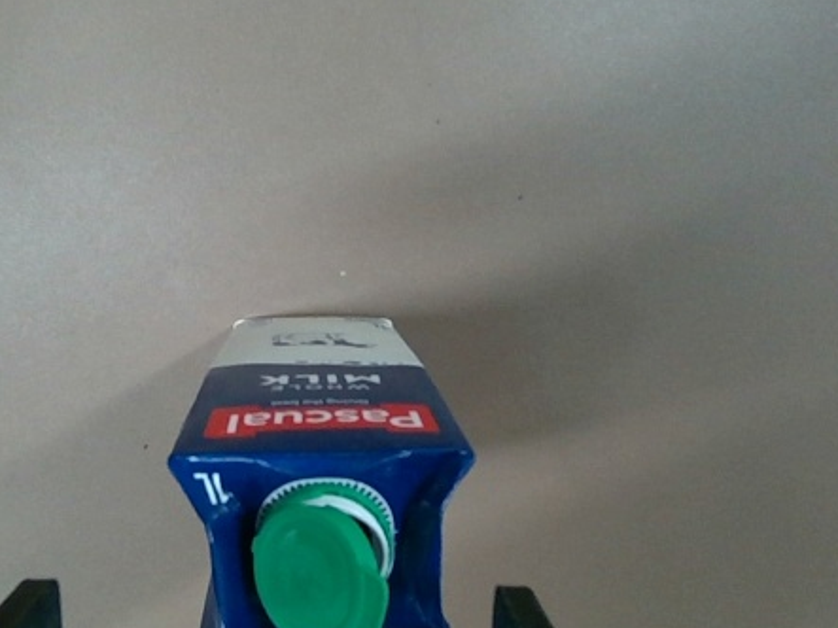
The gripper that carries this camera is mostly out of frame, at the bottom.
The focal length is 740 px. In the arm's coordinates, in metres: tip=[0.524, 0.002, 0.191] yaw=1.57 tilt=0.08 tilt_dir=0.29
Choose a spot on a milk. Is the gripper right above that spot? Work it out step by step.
Milk: at (318, 532)
Going straight down, the gripper lands at: (277, 625)
Gap right in the picture ≈ 0.009 m
Gap up in the picture ≈ 0.025 m
Picture right, in the arm's axes = (cos(yaw), sin(yaw)) = (cos(1.57), sin(1.57)) = (0.001, 1.000)
Picture up, in the arm's axes = (-sin(yaw), cos(yaw)) = (-1.000, 0.001)
Move = gap right × picture right + gap up × picture up = 0.009 × (0.001, 1.000) + 0.025 × (-1.000, 0.001) = (-0.025, 0.009) m
Target = tip + move = (0.524, 0.002) + (-0.025, 0.009) = (0.499, 0.011) m
Length of the move = √((-0.025)² + 0.009²) = 0.027 m
Lined up (within 0.02 m)? 0.027 ≥ 0.02, so no
